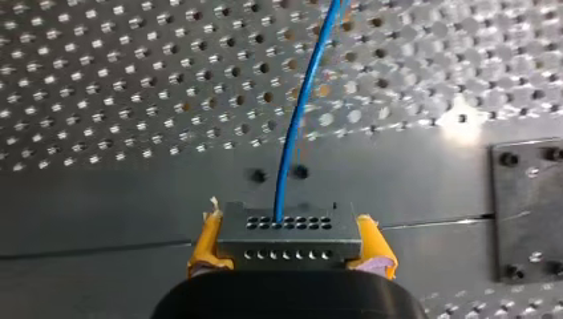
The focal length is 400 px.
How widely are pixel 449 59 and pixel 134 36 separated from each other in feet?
0.70

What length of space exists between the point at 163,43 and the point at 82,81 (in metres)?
0.07

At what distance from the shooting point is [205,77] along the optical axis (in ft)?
0.92

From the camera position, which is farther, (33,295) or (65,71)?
(33,295)

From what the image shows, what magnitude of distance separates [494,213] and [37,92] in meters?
0.33

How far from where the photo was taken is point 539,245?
275 mm

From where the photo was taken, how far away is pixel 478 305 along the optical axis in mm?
290

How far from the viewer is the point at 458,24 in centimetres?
26.2

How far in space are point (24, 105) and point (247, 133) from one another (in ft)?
0.53

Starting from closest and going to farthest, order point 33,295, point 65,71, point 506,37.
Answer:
point 506,37 → point 65,71 → point 33,295

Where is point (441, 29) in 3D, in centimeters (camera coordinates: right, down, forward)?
(10.4, -9.2, 26.3)

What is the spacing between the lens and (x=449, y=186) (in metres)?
0.28

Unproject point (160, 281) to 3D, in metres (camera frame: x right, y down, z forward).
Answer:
(-0.093, 0.083, 0.304)

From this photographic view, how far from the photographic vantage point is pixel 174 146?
28.7 cm

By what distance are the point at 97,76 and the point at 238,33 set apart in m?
0.10

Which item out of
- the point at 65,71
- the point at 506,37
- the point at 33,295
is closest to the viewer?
the point at 506,37

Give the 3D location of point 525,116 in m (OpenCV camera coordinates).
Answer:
(0.162, -0.036, 0.268)

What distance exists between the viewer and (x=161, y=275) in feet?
0.99

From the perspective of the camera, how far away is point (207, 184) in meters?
0.29

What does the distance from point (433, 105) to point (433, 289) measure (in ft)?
0.43

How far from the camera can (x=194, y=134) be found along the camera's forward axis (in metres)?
0.28

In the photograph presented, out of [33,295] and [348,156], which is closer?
[348,156]

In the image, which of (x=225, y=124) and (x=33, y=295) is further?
(x=33, y=295)
